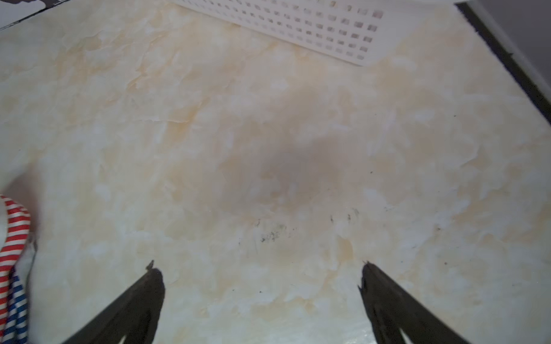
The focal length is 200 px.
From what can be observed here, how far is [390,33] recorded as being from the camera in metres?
0.16

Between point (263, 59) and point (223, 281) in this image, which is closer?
point (223, 281)

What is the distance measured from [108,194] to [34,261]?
102 mm

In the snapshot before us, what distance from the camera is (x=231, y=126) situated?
0.22m

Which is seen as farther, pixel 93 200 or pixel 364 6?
pixel 93 200

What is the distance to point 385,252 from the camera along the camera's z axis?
18.2 centimetres

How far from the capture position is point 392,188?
0.627 ft

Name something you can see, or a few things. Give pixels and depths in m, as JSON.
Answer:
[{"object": "white plastic basket", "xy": [293, 23], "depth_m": 0.188}]

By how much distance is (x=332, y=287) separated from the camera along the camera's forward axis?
0.590ft

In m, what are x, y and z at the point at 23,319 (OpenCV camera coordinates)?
(-0.250, 0.138, 0.192)

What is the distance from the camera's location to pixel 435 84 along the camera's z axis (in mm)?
207

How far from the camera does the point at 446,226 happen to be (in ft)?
0.60

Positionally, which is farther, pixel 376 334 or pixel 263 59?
pixel 263 59

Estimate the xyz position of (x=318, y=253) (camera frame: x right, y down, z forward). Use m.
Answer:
(0.037, 0.067, 0.186)

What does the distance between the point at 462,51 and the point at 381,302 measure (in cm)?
25.1

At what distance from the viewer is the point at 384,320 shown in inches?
3.43

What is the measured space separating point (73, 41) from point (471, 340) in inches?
21.13

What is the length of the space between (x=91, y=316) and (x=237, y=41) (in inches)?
12.31
